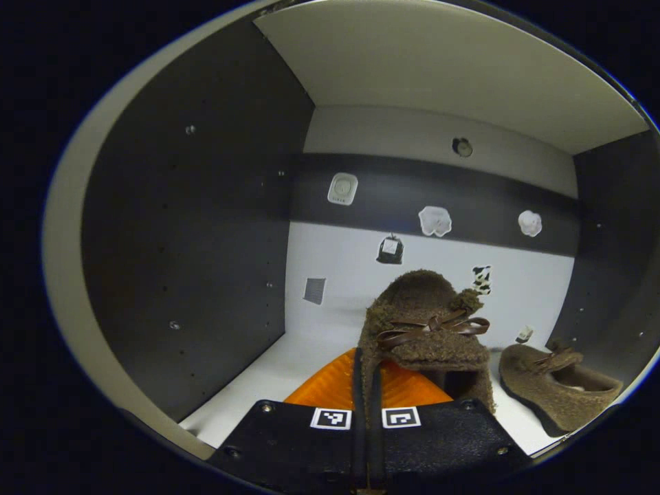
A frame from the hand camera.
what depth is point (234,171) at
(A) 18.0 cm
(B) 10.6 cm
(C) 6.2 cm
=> (A)
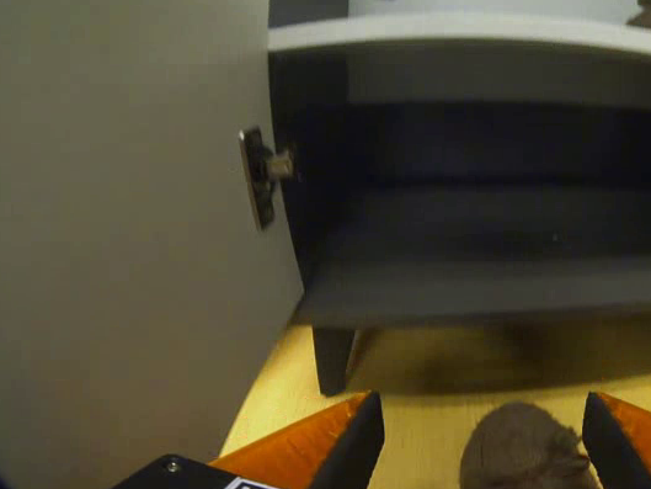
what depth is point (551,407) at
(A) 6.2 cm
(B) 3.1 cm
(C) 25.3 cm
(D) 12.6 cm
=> (C)
